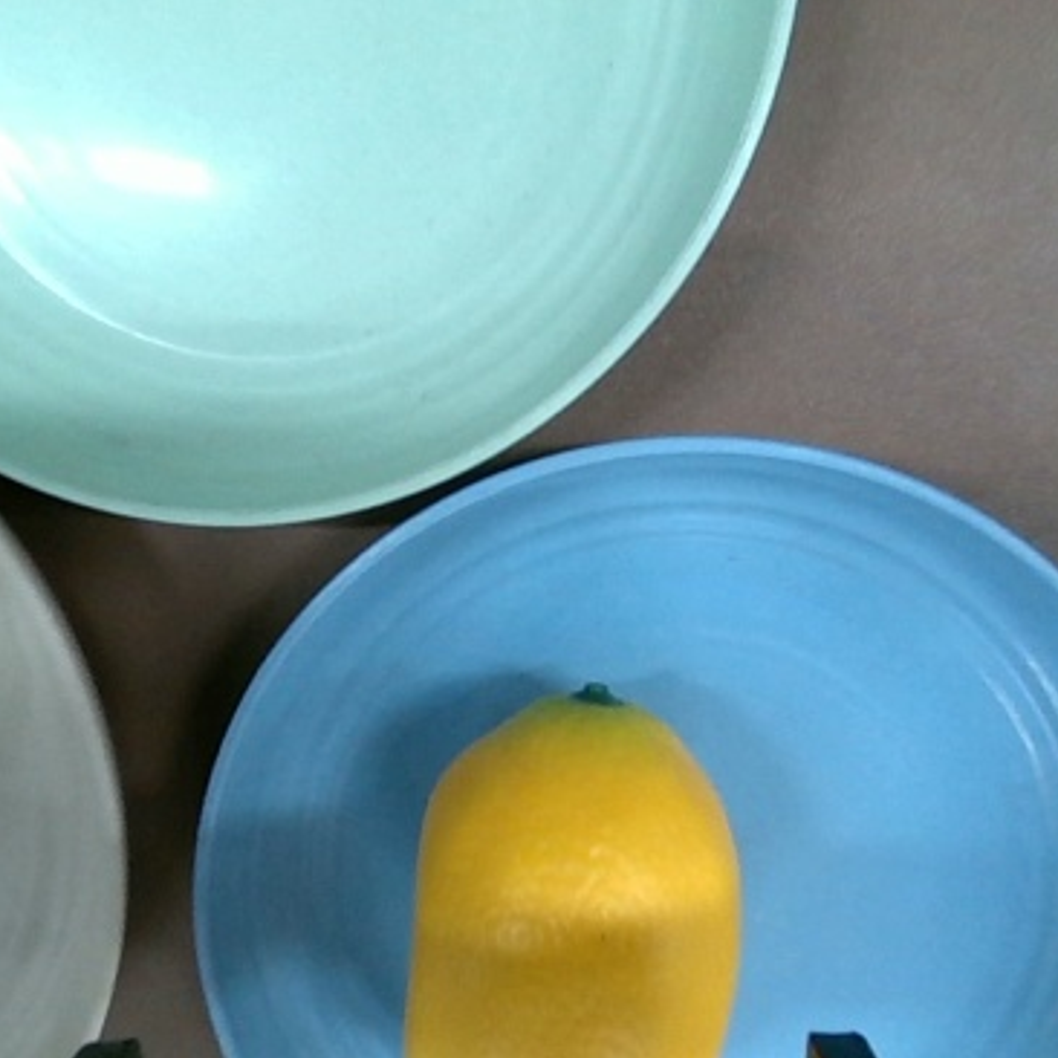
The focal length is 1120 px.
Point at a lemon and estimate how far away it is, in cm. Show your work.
Location: (579, 888)
Opposite edges: (416, 913), (739, 939)
Apparent size = √((739 − 416)² + (939 − 913)²) = 324 px
True size ≈ 5.5 cm
Depth = focal length × true size / apparent size = 1120 × 5.5 / 324 = 19.0 cm
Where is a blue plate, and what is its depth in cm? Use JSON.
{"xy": [938, 747], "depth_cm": 22.4}
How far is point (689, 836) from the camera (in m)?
0.19
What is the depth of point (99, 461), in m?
0.20
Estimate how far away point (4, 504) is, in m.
0.23
